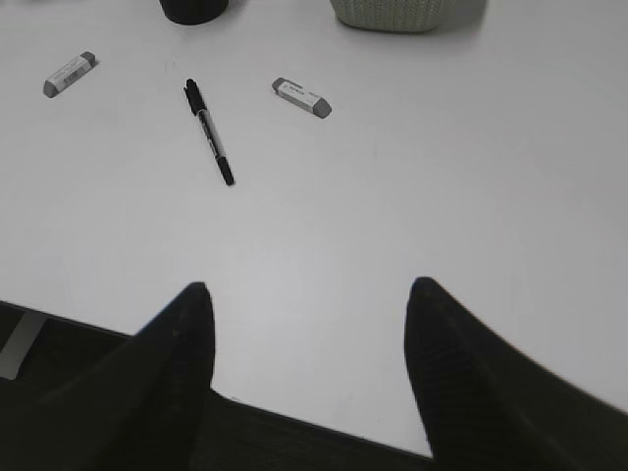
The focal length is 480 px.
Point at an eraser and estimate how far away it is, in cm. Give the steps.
Pixel: (287, 88)
Edges: (273, 82), (330, 112)
Span in the image = √((330 - 273)² + (112 - 82)²) = 64 px
True span ≈ 6.5 cm
Depth = focal length × true span / span in the image = 480 × 6.5 / 64 = 48.8 cm
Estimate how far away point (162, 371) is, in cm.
8.5
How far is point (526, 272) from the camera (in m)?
0.362
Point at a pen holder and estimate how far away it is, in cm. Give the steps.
Pixel: (383, 15)
Edges: (337, 16), (445, 16)
Span in the image = 445 - 337 = 108 px
True span ≈ 11.2 cm
Depth = focal length × true span / span in the image = 480 × 11.2 / 108 = 49.8 cm
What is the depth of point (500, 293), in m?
0.355
